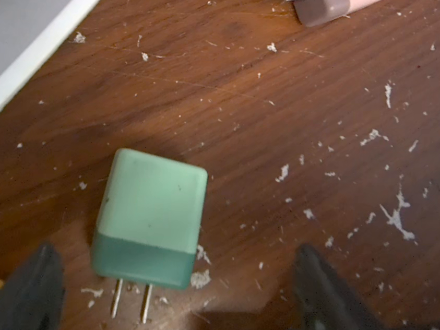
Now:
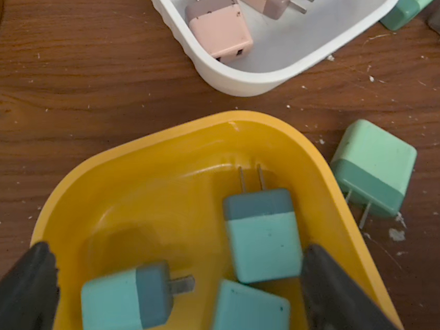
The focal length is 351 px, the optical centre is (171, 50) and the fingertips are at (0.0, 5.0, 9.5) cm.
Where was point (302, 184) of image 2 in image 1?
out of view
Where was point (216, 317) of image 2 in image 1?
out of view
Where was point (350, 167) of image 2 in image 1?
[113, 245]
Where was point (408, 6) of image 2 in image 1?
out of view
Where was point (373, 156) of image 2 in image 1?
[145, 213]
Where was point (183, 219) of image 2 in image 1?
out of view
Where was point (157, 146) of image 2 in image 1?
out of view
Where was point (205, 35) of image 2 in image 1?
out of view
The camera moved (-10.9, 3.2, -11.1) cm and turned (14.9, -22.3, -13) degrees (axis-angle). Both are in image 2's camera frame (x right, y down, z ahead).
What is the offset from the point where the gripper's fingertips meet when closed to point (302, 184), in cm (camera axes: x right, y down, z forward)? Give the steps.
Same point in image 1: out of view, so can't triangulate
Estimated depth ≈ 20.9 cm
Right of the camera ≈ 7.8 cm
Down from the camera ≈ 7.4 cm
From the fingertips = (right, down, depth) - fingertips = (7.8, 7.4, 20.9) - (0.0, 5.0, 9.5) = (7.8, 2.4, 11.4) cm
Is that point where the fingertips would close? no
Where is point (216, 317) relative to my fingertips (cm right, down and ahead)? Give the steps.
Same point in image 1: out of view, so can't triangulate
Estimated depth ≈ 18.9 cm
Right of the camera ≈ 2.4 cm
Down from the camera ≈ 13.4 cm
From the fingertips = (right, down, depth) - fingertips = (2.4, 13.4, 18.9) - (0.0, 5.0, 9.5) = (2.4, 8.4, 9.4) cm
Is that point where the fingertips would close? no
